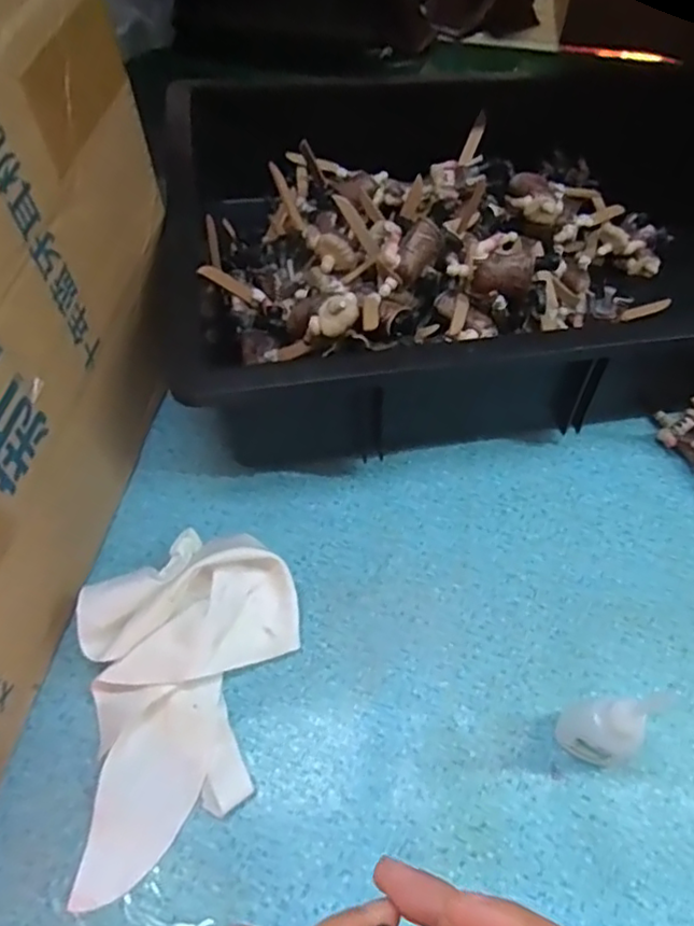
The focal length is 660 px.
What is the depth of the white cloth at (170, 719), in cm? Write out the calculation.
Edge pixels: (247, 535), (73, 912)
Real size ≈ 19.9 cm
Size in the image = sqrt((247 - 73)^2 + (912 - 535)^2) = 415 px
Distance = focal length * real size / size in the image = 660 * 19.9 / 415 = 31.6 cm
